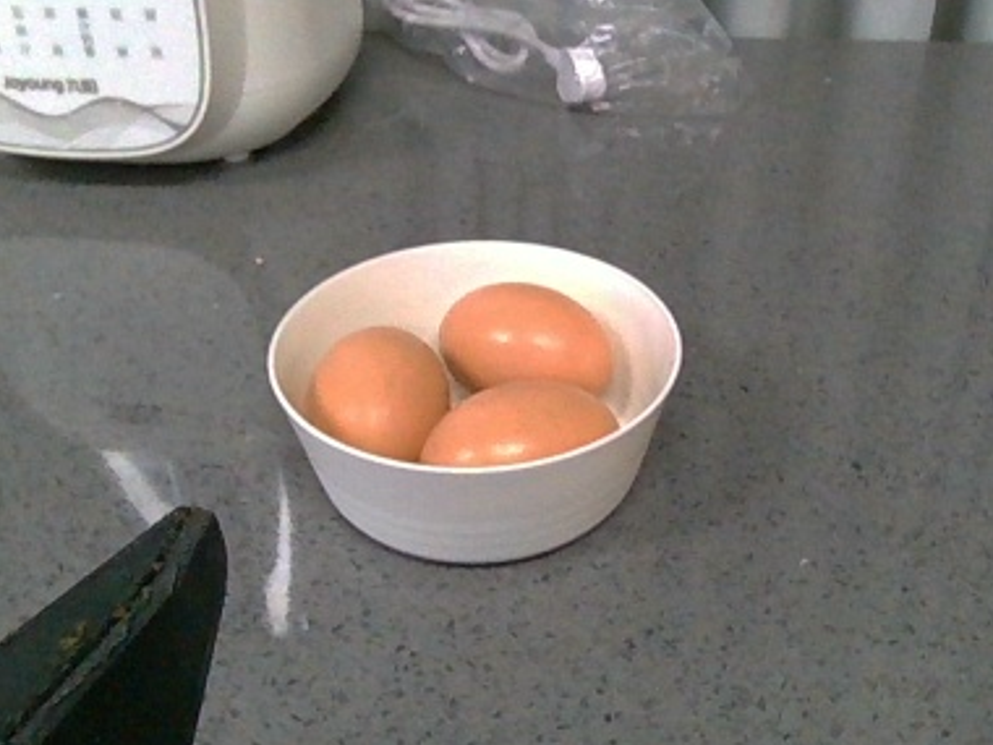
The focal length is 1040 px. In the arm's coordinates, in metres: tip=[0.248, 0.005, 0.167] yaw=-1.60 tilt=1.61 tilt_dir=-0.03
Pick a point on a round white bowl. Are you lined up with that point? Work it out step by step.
Round white bowl: pixel (479, 495)
Going straight down, the gripper lands: below the image
Error right in the image ≈ -0.026 m
Error up in the image ≈ 0.129 m
Image right, in the arm's axes = (cos(yaw), sin(yaw)) = (cos(-1.60), sin(-1.60)) = (-0.029, -1.000)
Image up, in the arm's axes = (-sin(yaw), cos(yaw)) = (1.000, -0.029)
Move = error right · image right + error up · image up = -0.026 · (-0.029, -1.000) + 0.129 · (1.000, -0.029) = (0.130, 0.022) m
Target = tip + move = (0.248, 0.005) + (0.130, 0.022) = (0.378, 0.027) m
Length of the move = √(0.130² + 0.022²) = 0.132 m
Lined up (within 0.02 m)? 0.132 ≥ 0.02, so no
